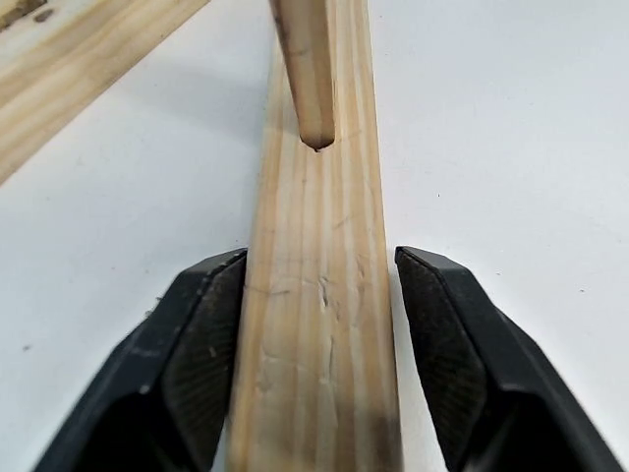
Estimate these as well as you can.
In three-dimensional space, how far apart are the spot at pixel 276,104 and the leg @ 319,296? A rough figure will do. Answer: roughly 7 cm
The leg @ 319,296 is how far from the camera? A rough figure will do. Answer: roughly 8 cm
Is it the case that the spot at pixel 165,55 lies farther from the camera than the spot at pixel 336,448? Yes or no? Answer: yes
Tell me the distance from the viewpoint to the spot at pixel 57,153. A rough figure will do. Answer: roughly 12 cm
